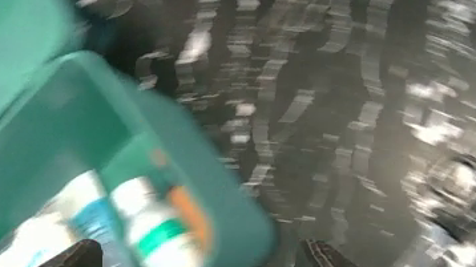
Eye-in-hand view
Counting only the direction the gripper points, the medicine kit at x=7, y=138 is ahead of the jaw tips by 160 mm.
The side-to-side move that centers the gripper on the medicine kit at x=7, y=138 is 130 mm to the left.
